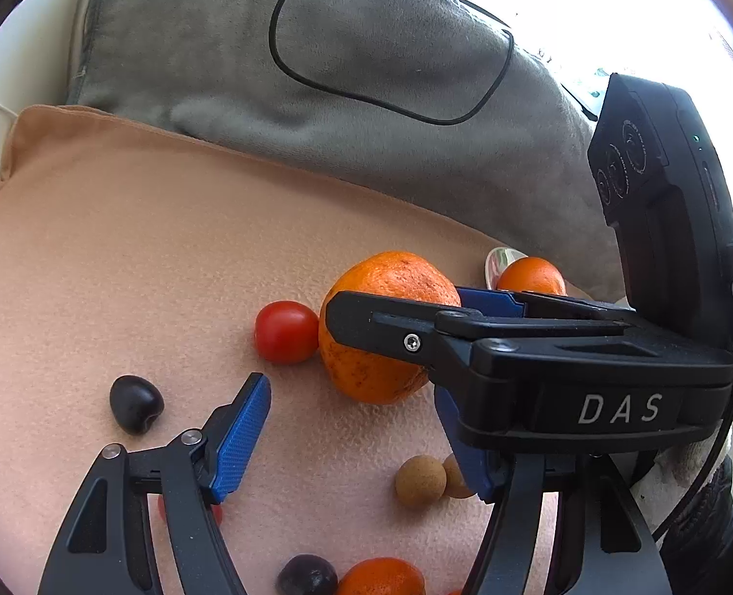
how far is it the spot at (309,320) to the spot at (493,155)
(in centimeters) 18.7 cm
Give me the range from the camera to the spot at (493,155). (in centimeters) 20.0 cm
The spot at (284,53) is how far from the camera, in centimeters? 14.0 cm
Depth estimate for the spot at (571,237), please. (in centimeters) 29.7 cm
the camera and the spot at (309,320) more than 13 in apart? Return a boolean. False
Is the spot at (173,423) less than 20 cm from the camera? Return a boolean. True
